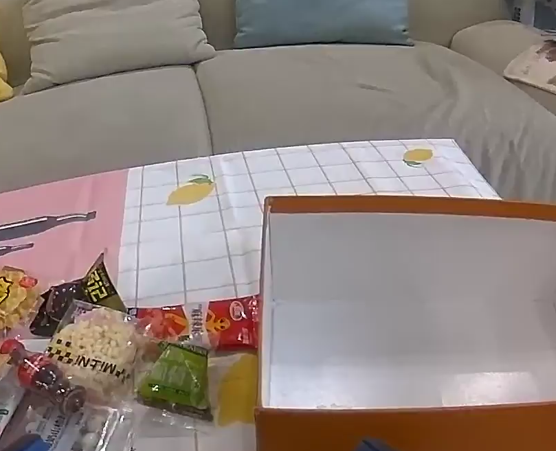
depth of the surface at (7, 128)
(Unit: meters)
0.882 m
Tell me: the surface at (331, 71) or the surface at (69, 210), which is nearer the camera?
the surface at (69, 210)
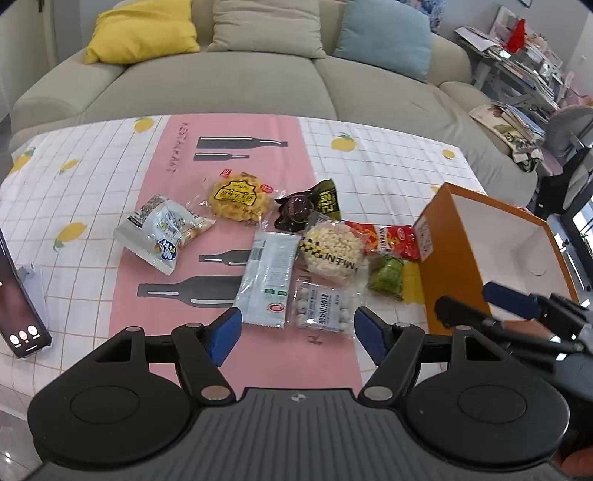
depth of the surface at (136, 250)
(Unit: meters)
0.287 m
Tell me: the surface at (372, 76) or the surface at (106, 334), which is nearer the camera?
the surface at (106, 334)
